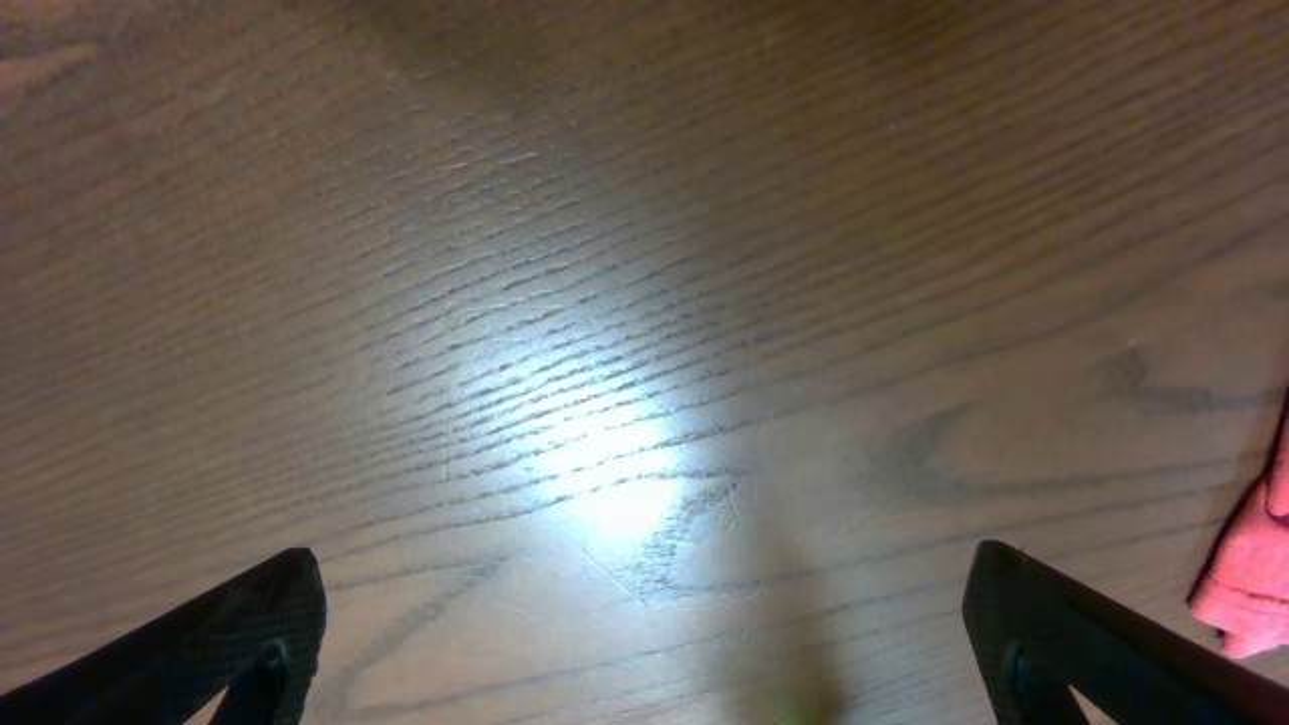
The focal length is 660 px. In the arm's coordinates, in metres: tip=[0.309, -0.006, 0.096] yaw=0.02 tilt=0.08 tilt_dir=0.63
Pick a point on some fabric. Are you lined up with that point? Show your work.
Fabric: pixel (1241, 593)
Going straight down, the gripper lands at: (617, 342)
Offset right in the image ≈ 0.230 m
Offset up in the image ≈ -0.101 m
Image right, in the arm's axes = (cos(yaw), sin(yaw)) = (cos(0.02), sin(0.02)) = (1.000, 0.020)
Image up, in the arm's axes = (-sin(yaw), cos(yaw)) = (-0.020, 1.000)
Move = offset right × image right + offset up × image up = 0.230 × (1.000, 0.020) + (-0.101) × (-0.020, 1.000) = (0.232, -0.096) m
Goal = tip + move = (0.309, -0.006) + (0.232, -0.096) = (0.541, -0.102) m
Length of the move = √(0.232² + (-0.096)²) = 0.251 m
Lined up (within 0.02 m)? 0.251 ≥ 0.02, so no
